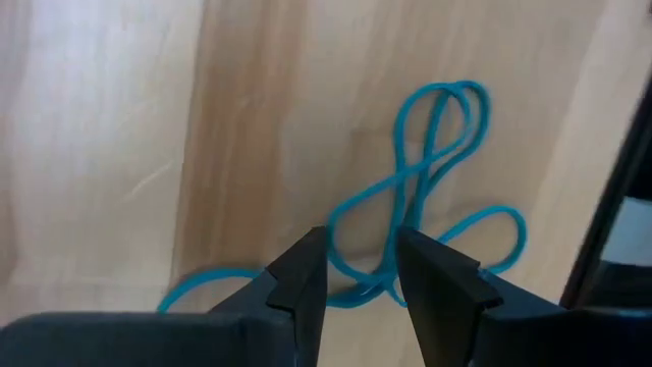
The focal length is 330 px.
The estimated depth of point (132, 170) from the camera is 3.4 inches.
Point (323, 141) has a depth from the camera of 4.0 inches.
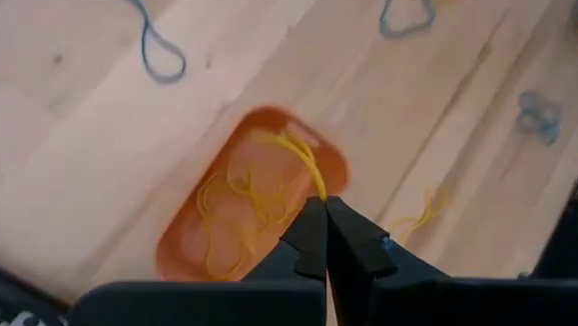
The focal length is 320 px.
The estimated depth of the matt orange plastic basket located at (258, 212) from the camera is 11.9 inches.
Point (142, 133) has a depth from the camera of 10.8 inches.
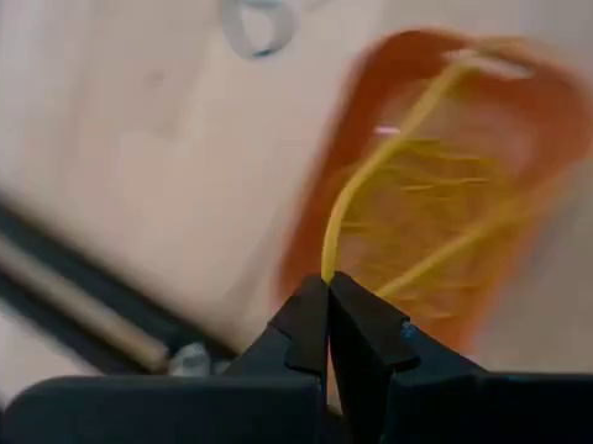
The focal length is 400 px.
The estimated depth of point (285, 186) from the camera is 10.1 inches.
Point (567, 279) has a depth from the camera of 8.6 inches.
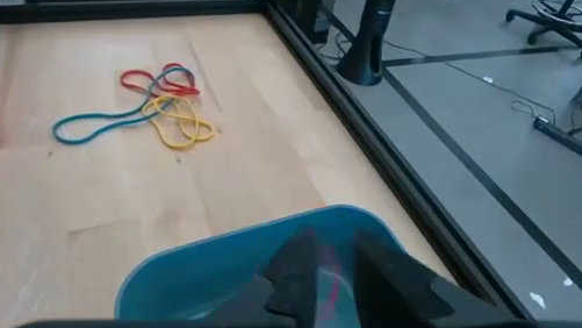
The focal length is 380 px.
The estimated depth of point (102, 42) from the camera is 17.2 inches.
Point (344, 69) has a depth from the camera of 85.1 inches.
